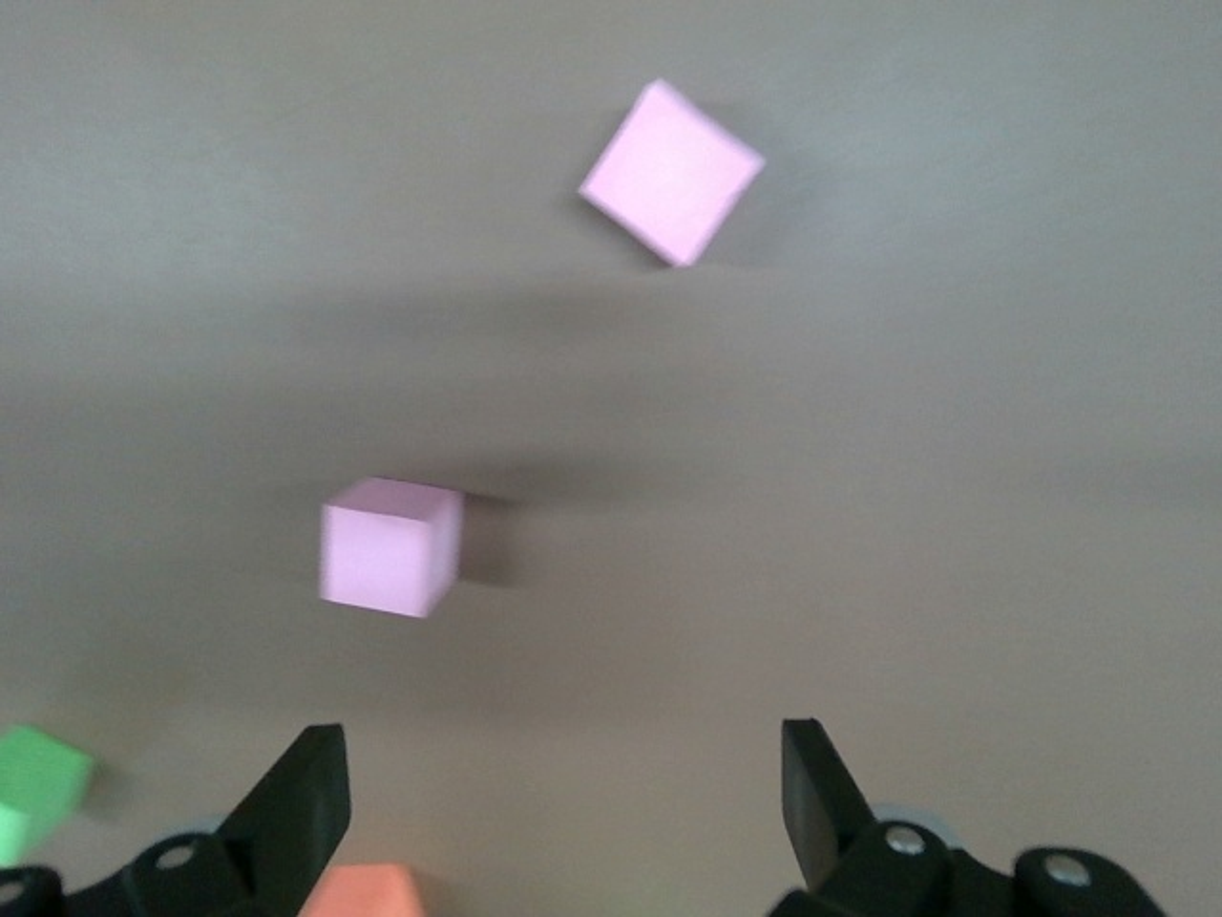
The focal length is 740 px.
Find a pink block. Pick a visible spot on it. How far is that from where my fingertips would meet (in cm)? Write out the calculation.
Where the fingertips would meet: at (567, 730), depth ≈ 16.4 cm
Pink block: at (673, 172), depth ≈ 35.9 cm
Forward = object depth - fingertip depth = 35.9 - 16.4 = 19.5 cm
Right of the fingertips ≈ 3.9 cm
Down from the fingertips ≈ -20.0 cm
Total distance = √(forward² + right² + down²) = √(19.5² + 3.9² + (-20.0)²) = 28.2 cm
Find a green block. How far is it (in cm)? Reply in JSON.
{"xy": [44, 772], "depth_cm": 57.1}
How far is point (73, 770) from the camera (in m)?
0.583
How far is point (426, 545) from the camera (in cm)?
42.8
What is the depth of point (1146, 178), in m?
0.370
